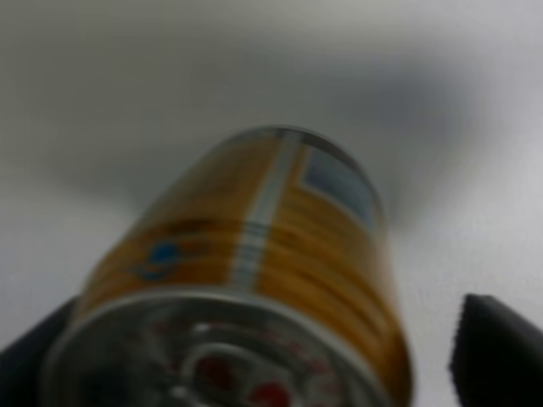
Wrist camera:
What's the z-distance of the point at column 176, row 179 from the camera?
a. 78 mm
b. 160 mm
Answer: b.
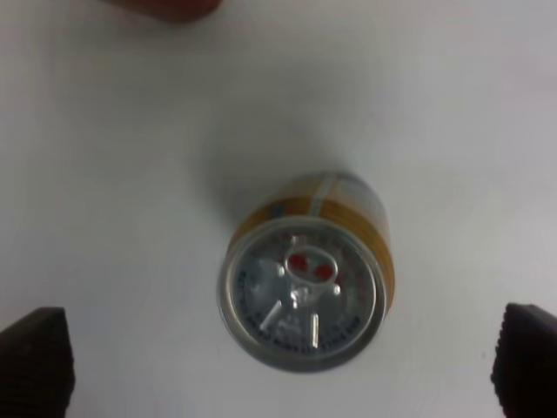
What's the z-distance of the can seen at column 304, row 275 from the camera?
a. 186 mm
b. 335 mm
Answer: a.
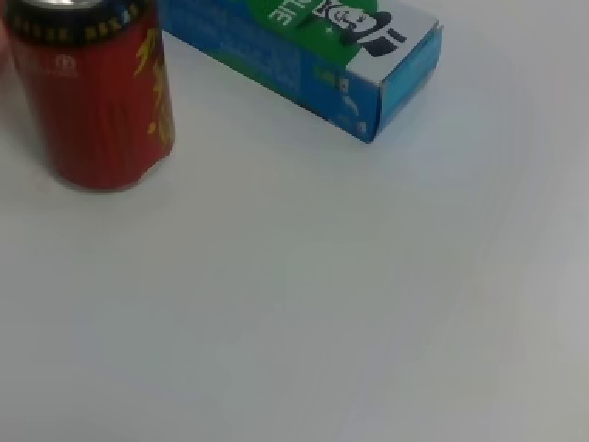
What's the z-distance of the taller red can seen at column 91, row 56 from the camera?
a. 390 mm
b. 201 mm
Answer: a.
